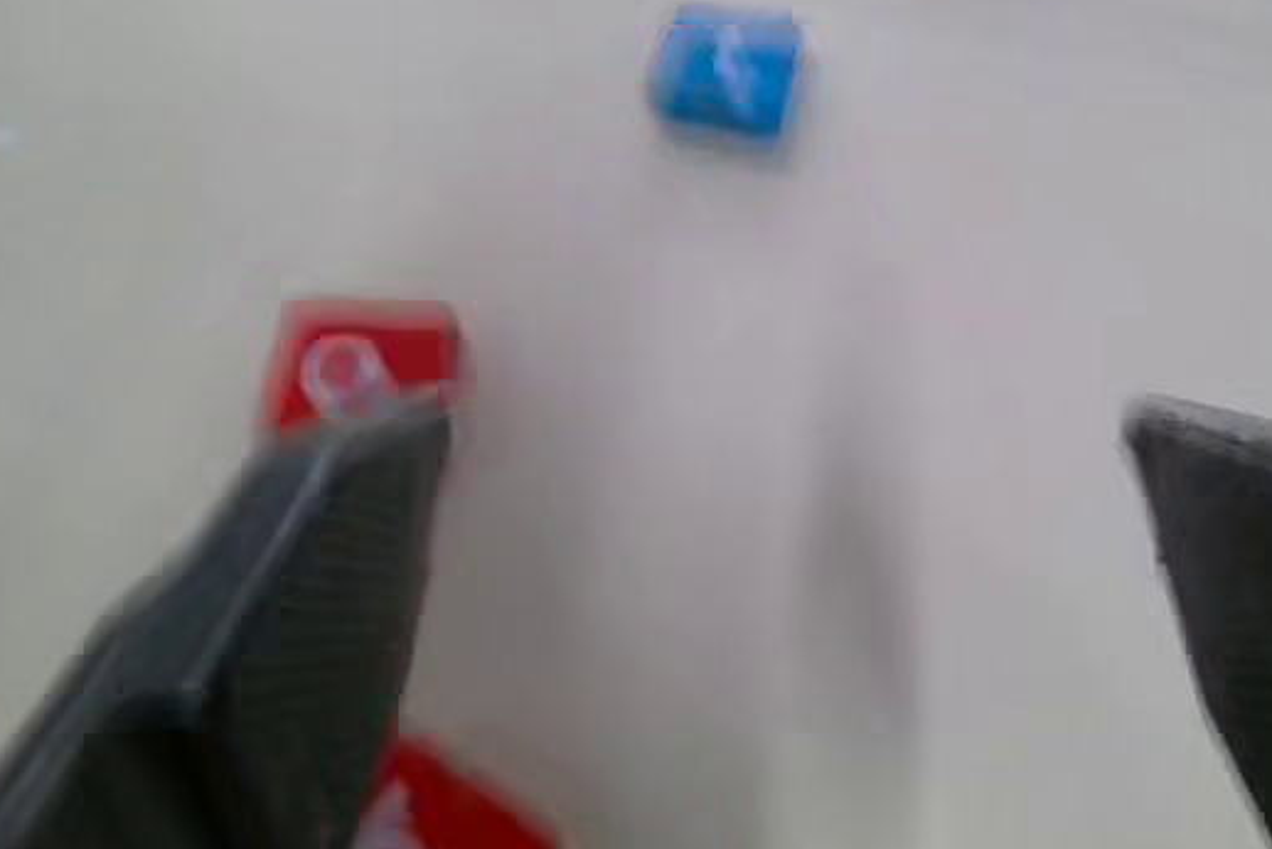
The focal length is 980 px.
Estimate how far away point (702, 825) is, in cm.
13.7
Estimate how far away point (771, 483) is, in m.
0.165
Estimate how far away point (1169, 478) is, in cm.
9.2
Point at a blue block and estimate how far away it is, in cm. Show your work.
Location: (727, 65)
Opposite edges: (659, 54), (794, 81)
Apparent span = √((794 − 659)² + (81 − 54)²) = 138 px
Physical span ≈ 3.1 cm
Depth = focal length × physical span / apparent span = 980 × 3.1 / 138 = 22.0 cm
